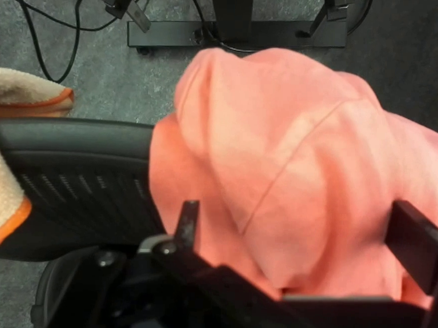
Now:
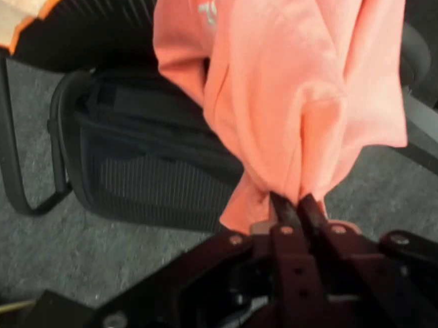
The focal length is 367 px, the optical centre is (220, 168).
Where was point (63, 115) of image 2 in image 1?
[50, 299]
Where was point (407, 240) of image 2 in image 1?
on the gripper
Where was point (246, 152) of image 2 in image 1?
moved
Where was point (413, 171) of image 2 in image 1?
out of view
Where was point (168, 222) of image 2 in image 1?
out of view
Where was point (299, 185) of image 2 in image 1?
moved
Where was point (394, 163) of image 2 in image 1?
hidden
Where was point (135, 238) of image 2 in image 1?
out of view
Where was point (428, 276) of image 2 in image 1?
on the gripper
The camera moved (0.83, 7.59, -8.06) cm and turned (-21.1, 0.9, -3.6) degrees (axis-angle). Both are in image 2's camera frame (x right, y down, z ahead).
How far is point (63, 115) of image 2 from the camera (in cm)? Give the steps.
Match in image 1: (50, 299)
Lens distortion: small
Corrected for the turn = (50, 299) rotated by (21.1, -0.9, 3.6) degrees = (49, 149)
Parallax in y = 149 - 115 = 34 px
Pixels from centre = 149 - 168 = -19 px
Depth = (focal length * move down - pixels from centre * move ahead) / parallax = (367 * 7.59 - (-19) * (-8.06)) / 34 = (2785.53 - 153.14) / 34 = 2632.39 / 34 = 77.4 cm
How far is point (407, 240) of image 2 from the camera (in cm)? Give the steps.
Match in image 1: it moves with the camera, so can't triangulate
Depth by eye ≈ 11.8 cm
